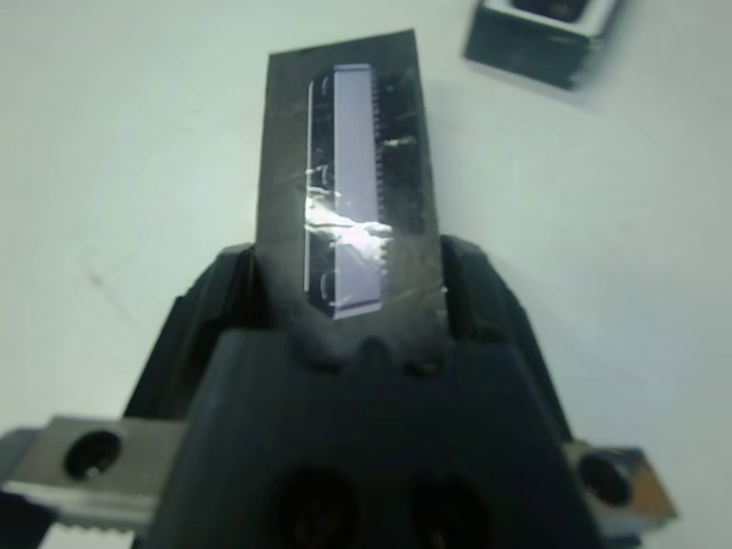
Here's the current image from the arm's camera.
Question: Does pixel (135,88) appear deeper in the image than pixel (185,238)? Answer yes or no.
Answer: yes

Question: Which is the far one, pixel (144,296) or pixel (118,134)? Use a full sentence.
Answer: Seen from the camera, of pixel (144,296) and pixel (118,134) the further one is pixel (118,134).

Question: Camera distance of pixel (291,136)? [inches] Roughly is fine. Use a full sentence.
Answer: The distance between the camera and pixel (291,136) comes out to 4 inches.

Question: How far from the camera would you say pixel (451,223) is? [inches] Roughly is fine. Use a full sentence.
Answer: The estimated depth of pixel (451,223) from the camera is 5 inches.

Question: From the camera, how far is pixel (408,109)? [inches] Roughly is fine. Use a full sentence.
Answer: Looking through the camera, pixel (408,109) is about 4 inches away.

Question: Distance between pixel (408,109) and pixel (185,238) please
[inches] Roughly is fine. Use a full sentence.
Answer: The distance separating pixel (408,109) and pixel (185,238) is roughly 4 inches.

